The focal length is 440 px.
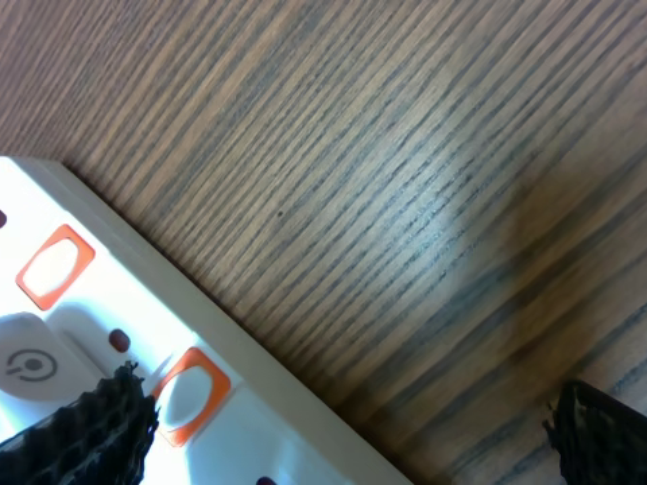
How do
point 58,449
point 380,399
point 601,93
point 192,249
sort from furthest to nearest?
point 192,249 → point 380,399 → point 601,93 → point 58,449

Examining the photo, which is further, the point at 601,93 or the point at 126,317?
the point at 126,317

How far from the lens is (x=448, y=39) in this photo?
0.107 metres

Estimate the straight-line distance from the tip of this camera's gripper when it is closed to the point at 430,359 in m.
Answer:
0.027

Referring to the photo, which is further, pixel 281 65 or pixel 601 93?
pixel 281 65

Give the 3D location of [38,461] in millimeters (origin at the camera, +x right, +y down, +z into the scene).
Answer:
(-40, 31, 66)

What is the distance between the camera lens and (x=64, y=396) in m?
0.101

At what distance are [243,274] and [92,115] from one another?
0.252ft

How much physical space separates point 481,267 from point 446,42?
57 mm

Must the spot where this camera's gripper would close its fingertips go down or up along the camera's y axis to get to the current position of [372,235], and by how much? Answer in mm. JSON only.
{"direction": "up", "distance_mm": 36}

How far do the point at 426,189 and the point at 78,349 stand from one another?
9.9 centimetres

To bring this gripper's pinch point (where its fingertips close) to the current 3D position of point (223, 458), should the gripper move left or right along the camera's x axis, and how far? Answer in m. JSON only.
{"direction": "left", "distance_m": 0.033}

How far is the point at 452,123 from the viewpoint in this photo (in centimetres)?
10.8

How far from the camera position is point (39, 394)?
98 mm

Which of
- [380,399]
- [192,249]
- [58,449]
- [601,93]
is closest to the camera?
[58,449]

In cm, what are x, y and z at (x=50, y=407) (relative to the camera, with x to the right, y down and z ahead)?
(-5.8, 3.5, 9.8)

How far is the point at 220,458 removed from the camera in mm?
111

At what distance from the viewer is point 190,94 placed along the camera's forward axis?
0.137m

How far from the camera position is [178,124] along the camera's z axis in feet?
0.457

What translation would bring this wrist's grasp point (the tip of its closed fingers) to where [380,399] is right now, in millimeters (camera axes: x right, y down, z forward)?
(8, 9, 24)

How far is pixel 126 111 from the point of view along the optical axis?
0.147m

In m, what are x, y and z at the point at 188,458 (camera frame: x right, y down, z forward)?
(-0.034, 0.054, 0.112)

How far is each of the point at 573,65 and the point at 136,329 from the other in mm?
128

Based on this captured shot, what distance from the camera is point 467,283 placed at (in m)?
0.108

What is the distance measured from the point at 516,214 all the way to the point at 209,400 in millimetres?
90

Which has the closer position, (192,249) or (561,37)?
(561,37)
